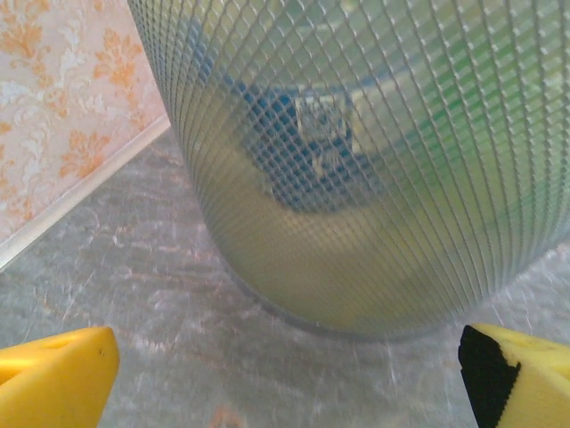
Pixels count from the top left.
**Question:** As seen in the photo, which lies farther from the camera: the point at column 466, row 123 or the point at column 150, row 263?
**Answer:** the point at column 150, row 263

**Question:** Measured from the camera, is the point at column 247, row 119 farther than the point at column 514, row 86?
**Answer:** yep

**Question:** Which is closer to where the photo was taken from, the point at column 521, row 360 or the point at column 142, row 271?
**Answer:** the point at column 521, row 360

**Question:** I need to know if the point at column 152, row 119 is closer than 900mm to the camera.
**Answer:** yep

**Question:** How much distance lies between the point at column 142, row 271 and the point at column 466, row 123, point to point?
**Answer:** about 199mm

